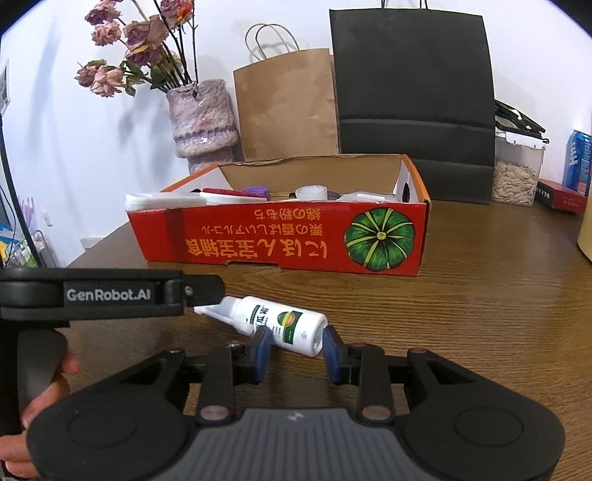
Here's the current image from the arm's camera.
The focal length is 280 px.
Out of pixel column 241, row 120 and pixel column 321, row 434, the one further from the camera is pixel column 241, row 120.
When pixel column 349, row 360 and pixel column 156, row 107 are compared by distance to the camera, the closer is pixel column 349, row 360.
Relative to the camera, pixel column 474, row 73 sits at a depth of 265 mm.
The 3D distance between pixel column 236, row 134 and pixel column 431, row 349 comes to 512 mm.
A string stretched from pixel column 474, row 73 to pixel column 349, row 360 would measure 435 mm.
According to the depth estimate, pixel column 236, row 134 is 500 mm from the camera.
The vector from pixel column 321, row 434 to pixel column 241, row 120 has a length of 563 mm.
